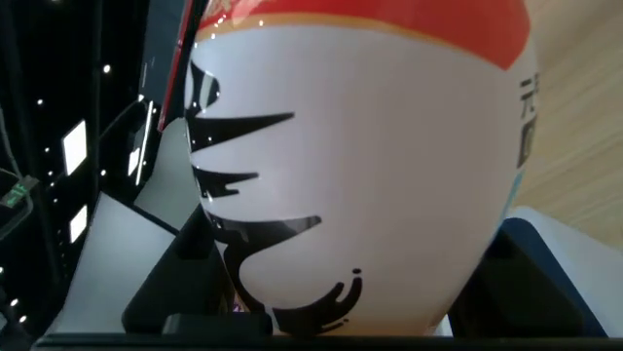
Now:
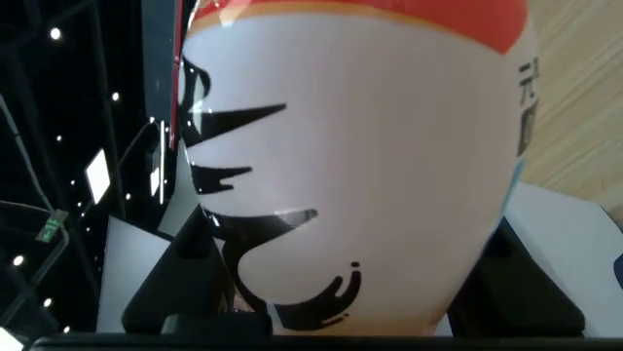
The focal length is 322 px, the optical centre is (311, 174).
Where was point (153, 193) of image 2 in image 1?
[130, 173]
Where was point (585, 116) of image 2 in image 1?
[604, 170]
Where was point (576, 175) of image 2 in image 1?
[591, 222]
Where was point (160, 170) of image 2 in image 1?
[140, 150]
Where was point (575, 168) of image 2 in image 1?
[591, 215]
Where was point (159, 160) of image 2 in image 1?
[141, 140]
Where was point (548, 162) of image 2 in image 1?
[564, 206]
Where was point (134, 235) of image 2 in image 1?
[122, 215]
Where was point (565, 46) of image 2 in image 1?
[590, 102]
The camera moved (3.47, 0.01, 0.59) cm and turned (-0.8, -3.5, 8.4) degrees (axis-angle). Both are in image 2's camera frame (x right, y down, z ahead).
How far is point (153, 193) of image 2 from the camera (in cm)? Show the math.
In image 1: (130, 173)
Lens distortion: small
Without the rotation = (130, 173) rotated by (0.8, 3.5, -8.4) degrees = (156, 193)
Parallax in x = 156 - 153 = 3 px, too small to triangulate
Depth by eye: about 374.0 cm
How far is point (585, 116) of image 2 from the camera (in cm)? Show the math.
In image 1: (604, 170)
Lens distortion: small
Without the rotation = (604, 170) rotated by (0.8, 3.5, -8.4) degrees = (638, 118)
Parallax in x = 638 - 585 = 53 px
Pixels from centre = 638 - 311 = 327 px
Depth = (focal length * move right - pixels from centre * move ahead) / parallax = (322 * 3.47 - 327 * 0.59) / 53 = (1117.34 - 192.93) / 53 = 924.41 / 53 = 17.4 cm
